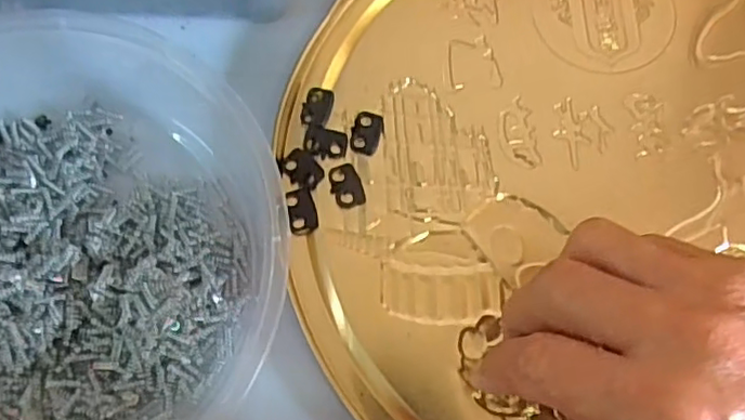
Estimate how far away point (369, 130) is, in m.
0.296
